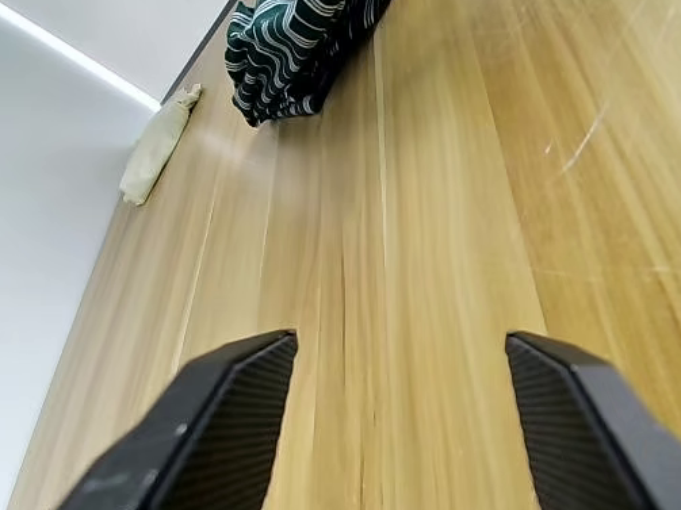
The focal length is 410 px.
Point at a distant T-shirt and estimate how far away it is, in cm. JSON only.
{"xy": [309, 16], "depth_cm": 29.3}
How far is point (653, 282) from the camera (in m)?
0.131
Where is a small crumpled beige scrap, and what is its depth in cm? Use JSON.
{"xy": [159, 145], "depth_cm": 68.0}
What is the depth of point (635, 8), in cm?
17.4
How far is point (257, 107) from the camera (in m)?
0.391
